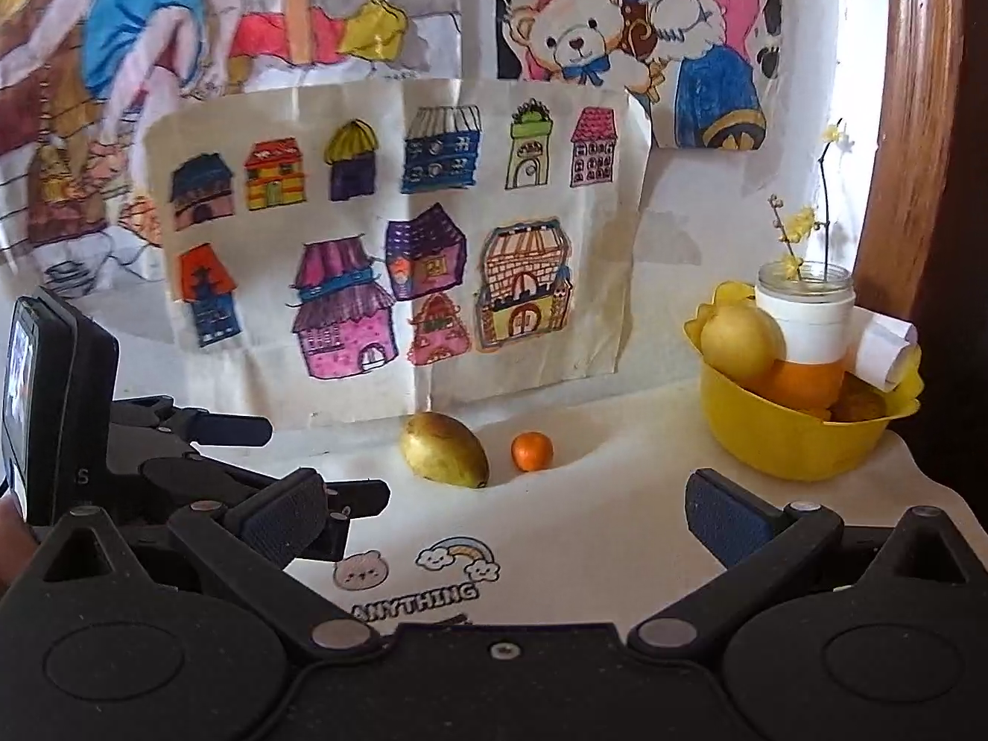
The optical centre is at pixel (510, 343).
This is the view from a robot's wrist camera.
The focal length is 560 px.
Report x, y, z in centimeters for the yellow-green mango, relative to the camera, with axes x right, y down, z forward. (-4.3, 7.9, 40.2)
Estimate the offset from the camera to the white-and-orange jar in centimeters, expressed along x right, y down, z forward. (21.9, -1.6, 36.3)
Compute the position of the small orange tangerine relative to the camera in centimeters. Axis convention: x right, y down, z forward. (2.1, 8.5, 42.8)
